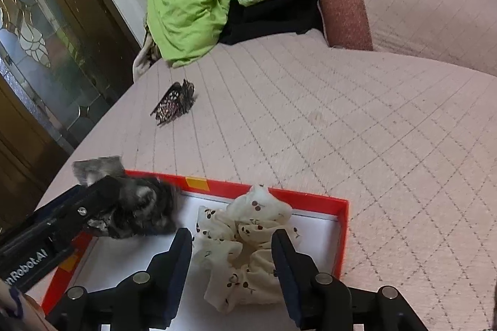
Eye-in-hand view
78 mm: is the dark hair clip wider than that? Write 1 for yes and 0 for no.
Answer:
0
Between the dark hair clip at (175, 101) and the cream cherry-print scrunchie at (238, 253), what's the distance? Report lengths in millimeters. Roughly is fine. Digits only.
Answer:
286
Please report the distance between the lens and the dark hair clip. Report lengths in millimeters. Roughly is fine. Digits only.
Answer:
350
